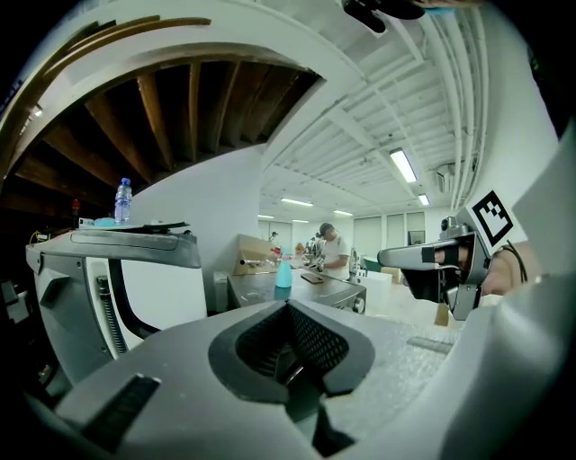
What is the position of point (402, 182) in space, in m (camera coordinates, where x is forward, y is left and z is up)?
(2.406, -2.591, 1.052)

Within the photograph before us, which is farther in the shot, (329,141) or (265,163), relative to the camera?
(265,163)

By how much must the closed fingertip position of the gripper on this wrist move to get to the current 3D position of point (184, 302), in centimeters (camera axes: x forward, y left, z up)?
(24.0, 34.6, -18.6)

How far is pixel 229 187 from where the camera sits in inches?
65.08

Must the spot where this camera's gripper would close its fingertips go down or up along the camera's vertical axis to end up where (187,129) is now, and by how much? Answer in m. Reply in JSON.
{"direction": "up", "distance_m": 0.879}

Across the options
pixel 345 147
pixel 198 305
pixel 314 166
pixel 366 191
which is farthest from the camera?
pixel 366 191

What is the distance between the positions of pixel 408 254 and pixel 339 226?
6.203 meters

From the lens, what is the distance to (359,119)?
137.3 centimetres

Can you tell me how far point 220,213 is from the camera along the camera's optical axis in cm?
159.7

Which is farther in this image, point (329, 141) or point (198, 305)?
point (329, 141)

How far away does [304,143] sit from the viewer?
200.9 centimetres

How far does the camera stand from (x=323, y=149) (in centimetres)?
212.5

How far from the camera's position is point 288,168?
9.389 ft

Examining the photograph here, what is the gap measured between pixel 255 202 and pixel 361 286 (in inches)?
66.66

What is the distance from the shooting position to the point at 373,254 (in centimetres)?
521.1

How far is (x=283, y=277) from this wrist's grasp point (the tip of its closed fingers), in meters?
0.561

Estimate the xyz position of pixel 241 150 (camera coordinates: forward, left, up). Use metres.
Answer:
(1.715, 0.644, 1.129)

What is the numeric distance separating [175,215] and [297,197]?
3846mm

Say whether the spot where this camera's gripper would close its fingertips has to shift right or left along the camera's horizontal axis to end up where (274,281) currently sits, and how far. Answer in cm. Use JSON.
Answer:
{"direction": "left", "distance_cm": 8.0}

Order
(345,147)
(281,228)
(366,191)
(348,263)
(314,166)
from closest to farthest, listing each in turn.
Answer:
(348,263)
(345,147)
(314,166)
(366,191)
(281,228)

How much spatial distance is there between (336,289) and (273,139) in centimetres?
190.2

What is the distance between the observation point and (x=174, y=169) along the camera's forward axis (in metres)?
1.211

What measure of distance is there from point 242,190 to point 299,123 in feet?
3.665

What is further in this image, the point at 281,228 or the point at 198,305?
the point at 281,228

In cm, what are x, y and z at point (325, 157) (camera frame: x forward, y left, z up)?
(235.8, -73.1, 137.7)

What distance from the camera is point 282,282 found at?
63.5 cm

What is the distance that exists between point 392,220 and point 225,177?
20.441 feet
